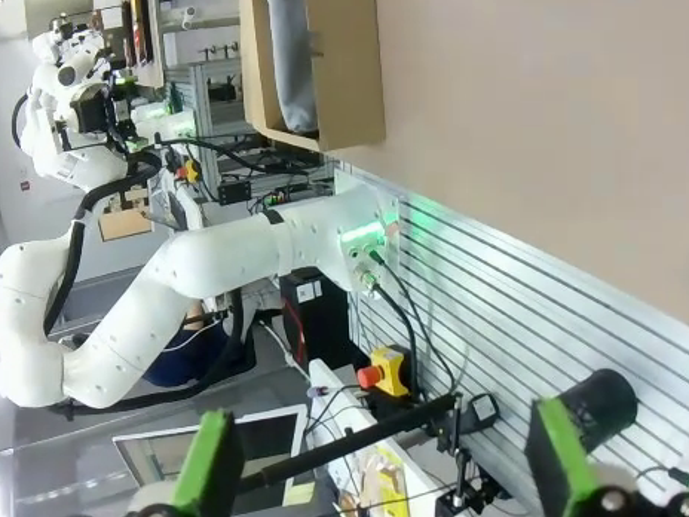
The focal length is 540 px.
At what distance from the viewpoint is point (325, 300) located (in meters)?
2.446

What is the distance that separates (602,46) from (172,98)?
2604 mm

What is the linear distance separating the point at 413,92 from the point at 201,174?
206.3cm

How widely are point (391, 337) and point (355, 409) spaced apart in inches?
6.14

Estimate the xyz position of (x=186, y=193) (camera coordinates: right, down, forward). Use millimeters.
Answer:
(-811, -334, 2654)

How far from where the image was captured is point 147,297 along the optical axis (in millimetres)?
827

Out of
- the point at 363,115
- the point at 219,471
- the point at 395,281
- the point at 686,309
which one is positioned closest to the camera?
the point at 219,471

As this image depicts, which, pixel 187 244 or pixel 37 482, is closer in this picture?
pixel 187 244

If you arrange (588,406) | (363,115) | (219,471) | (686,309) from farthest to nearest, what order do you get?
(363,115) > (588,406) > (686,309) > (219,471)

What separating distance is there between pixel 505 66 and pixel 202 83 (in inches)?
82.64

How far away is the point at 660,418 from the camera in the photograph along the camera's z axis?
496 millimetres

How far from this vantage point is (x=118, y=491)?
9.752ft

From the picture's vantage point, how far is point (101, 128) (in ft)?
2.545

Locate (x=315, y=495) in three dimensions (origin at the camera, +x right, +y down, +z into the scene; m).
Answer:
(-0.078, 0.623, 1.314)

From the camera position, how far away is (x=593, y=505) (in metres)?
0.088

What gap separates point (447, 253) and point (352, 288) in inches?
9.20

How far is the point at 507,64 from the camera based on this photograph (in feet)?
1.363

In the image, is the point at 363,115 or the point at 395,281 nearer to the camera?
the point at 363,115

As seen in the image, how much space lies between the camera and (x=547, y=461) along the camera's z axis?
11.2 centimetres

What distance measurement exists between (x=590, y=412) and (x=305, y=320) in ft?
6.406

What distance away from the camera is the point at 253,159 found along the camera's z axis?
286.7 cm

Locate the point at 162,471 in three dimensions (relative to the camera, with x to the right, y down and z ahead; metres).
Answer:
(-0.361, 0.418, 0.957)

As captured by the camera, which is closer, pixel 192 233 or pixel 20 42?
pixel 192 233
